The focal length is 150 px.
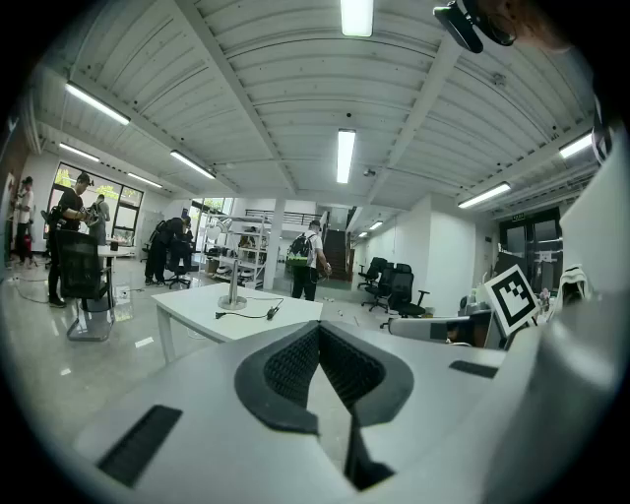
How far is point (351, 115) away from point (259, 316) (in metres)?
2.276

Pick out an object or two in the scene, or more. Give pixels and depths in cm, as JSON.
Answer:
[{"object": "white table", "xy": [188, 317], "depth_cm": 44.2}, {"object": "desk lamp", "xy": [231, 293], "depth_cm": 66.5}]

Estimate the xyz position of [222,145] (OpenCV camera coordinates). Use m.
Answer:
(-1.714, -1.951, 2.142)

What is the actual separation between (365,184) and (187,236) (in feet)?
13.058

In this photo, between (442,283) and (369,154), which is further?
(442,283)

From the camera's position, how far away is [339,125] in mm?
1658

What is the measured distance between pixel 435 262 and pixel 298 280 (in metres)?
2.797

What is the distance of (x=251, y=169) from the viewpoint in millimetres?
3046

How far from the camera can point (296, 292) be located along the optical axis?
2185 mm

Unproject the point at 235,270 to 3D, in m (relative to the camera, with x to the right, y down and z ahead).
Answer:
(-0.396, 0.099, 0.681)

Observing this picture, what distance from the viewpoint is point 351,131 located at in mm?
1334

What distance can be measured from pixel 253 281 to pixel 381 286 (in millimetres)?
2973

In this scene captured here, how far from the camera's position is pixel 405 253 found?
367.9 cm

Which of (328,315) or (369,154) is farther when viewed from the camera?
(328,315)

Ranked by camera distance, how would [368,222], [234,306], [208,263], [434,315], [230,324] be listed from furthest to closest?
[368,222], [208,263], [434,315], [234,306], [230,324]

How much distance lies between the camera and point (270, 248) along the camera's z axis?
3.785 m

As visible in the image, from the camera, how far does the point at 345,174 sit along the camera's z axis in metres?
2.219

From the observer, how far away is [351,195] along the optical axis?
12.472 ft
